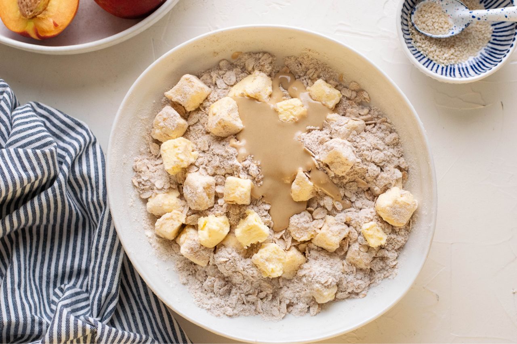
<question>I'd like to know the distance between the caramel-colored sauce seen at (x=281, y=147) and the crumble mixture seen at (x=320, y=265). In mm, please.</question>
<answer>87 mm.</answer>
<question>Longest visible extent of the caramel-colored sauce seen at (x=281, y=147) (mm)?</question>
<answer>105 mm.</answer>
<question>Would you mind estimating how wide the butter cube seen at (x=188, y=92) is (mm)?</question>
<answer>33 mm.</answer>
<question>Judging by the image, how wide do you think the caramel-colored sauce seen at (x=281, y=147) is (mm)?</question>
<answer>62 mm.</answer>
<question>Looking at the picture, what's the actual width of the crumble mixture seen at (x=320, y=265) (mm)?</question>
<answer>198 mm.</answer>
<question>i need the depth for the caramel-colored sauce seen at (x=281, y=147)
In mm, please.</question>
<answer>450 mm.</answer>
